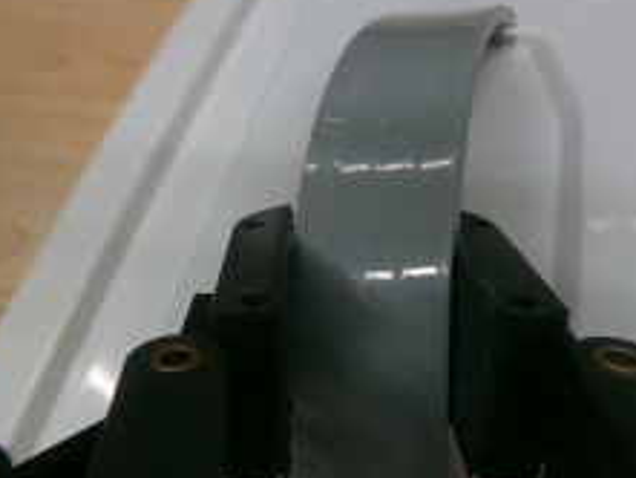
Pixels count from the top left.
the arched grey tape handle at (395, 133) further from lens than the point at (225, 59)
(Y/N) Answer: N
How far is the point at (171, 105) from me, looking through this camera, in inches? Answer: 7.2 inches
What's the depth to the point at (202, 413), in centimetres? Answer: 6.1 centimetres
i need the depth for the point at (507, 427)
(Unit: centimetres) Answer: 7.7 centimetres
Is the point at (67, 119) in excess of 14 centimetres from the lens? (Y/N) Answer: Y
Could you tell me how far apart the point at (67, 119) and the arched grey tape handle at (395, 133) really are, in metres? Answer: 0.126 metres
